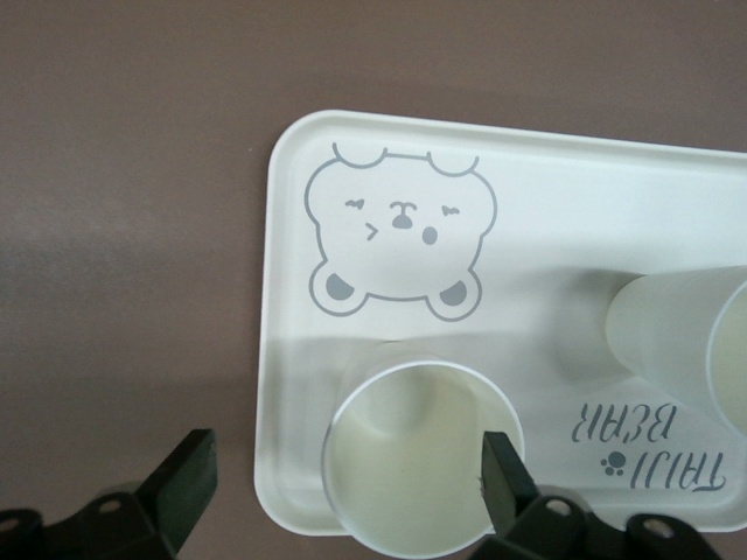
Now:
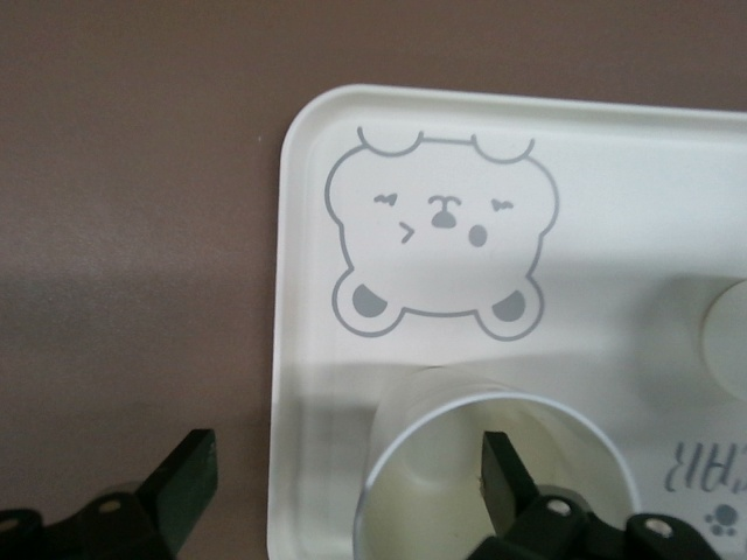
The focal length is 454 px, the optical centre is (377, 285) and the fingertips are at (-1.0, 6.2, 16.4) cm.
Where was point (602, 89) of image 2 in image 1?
[536, 117]
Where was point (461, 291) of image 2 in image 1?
[415, 280]
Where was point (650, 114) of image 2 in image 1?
[572, 141]
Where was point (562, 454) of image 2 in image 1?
[484, 410]
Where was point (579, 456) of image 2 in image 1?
[496, 413]
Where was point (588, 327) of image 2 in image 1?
[516, 311]
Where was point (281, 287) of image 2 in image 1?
[268, 275]
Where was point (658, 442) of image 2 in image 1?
[568, 404]
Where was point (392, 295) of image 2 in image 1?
[359, 283]
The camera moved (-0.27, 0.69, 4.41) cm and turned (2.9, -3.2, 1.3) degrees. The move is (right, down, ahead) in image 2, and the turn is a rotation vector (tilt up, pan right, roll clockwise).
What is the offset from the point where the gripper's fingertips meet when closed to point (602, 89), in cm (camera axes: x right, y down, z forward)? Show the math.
Match in image 1: (536, 117)
Lens distortion: small
With the camera's turn undone = (536, 117) rotated by (-2.9, 3.2, -1.3) degrees = (558, 136)
Shift in y = 136 - 89 = 47 px
Pixels from centre = 136 - 285 = -149 px
Depth = (focal length × move down - pixels from centre × move ahead) / shift = (454 × 0.69 - (-149) × 4.41) / 47 = (313.26 - (-657.09)) / 47 = 970.35 / 47 = 20.6 cm
Right of the camera ≈ 10.4 cm
Down from the camera ≈ -9.0 cm
Offset = (right, down, depth) - fingertips = (10.4, -9.0, 20.6) - (-1.0, 6.2, 16.4) = (11.4, -15.2, 4.2) cm
Would the fingertips close on that exact spot? no
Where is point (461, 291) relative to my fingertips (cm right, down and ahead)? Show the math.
Match in image 1: (415, 280)
Lens distortion: small
With the camera's turn undone = (415, 280) rotated by (-2.9, 3.2, -1.3) degrees = (441, 302)
Shift in x = 441 - 461 = -20 px
Pixels from centre = 441 - 377 = 64 px
Depth = (focal length × move right - pixels from centre × move ahead) / shift = (454 × (-0.27) - 64 × 4.41) / (-20) = (-122.58 - 282.24) / (-20) = -404.82 / (-20) = 20.2 cm
Right of the camera = (x - centre x) × depth / focal length = (461 - 377) × 20.2 / 454 = 3.7 cm
Down from the camera = (y - centre y) × depth / focal length = (291 - 285) × 20.2 / 454 = 0.3 cm
Offset = (right, down, depth) - fingertips = (3.7, 0.3, 20.2) - (-1.0, 6.2, 16.4) = (4.7, -5.9, 3.8) cm
Would the fingertips close on that exact spot? no
